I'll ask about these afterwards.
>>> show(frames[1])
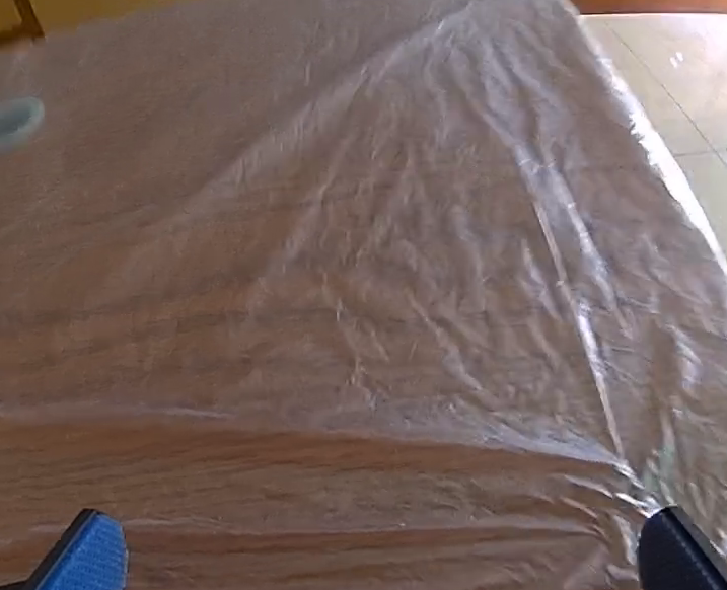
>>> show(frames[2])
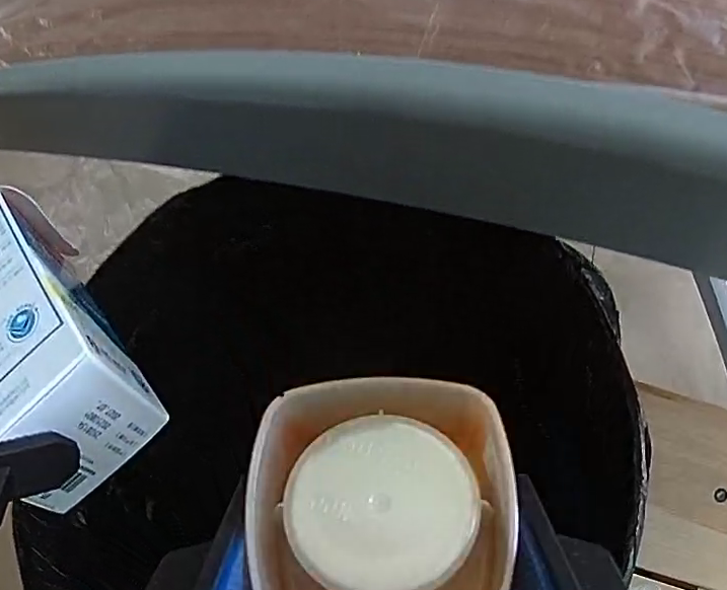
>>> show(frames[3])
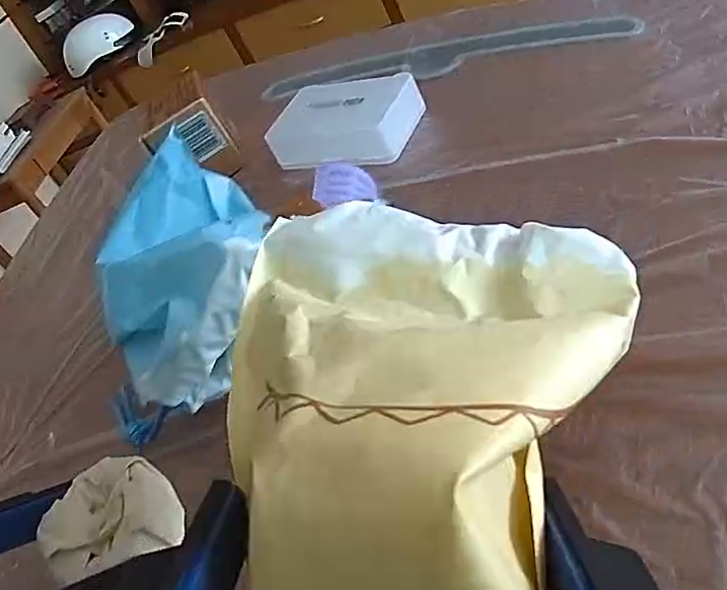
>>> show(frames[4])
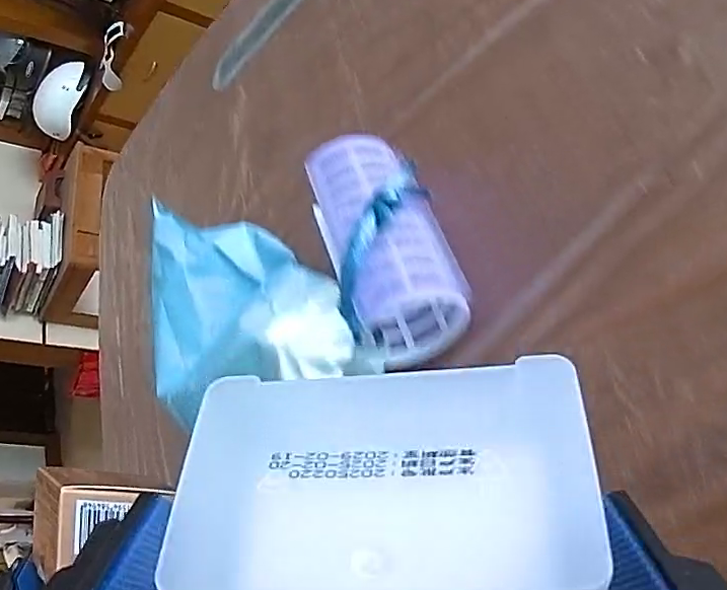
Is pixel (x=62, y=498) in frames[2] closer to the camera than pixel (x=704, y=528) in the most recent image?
No.
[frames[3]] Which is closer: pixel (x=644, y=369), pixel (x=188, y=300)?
Pixel (x=644, y=369).
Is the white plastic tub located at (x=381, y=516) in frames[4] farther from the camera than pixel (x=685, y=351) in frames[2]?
No.
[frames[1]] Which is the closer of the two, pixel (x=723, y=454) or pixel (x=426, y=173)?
Pixel (x=723, y=454).
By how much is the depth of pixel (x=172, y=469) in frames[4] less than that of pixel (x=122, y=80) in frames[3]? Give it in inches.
60.4 in.
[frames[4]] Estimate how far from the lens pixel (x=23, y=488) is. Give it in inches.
About 119.3 in.
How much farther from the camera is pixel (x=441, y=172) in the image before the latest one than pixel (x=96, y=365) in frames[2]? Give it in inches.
6.8 in.
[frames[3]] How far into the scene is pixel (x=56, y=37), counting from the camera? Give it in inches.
About 79.6 in.
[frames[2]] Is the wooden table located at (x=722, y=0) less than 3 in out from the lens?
No.
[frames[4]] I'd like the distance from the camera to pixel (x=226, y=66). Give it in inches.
About 13.2 in.
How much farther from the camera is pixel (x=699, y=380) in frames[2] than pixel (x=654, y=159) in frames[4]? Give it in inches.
25.6 in.
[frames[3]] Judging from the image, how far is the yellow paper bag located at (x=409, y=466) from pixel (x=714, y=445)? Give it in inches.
About 5.1 in.
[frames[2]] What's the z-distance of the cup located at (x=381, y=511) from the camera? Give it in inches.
About 3.8 in.
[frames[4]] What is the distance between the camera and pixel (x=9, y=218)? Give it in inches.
About 65.8 in.
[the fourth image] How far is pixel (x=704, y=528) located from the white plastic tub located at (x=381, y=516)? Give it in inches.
About 2.9 in.
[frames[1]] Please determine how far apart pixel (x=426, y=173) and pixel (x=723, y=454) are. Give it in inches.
About 4.1 in.
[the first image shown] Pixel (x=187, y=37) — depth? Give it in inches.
About 8.9 in.
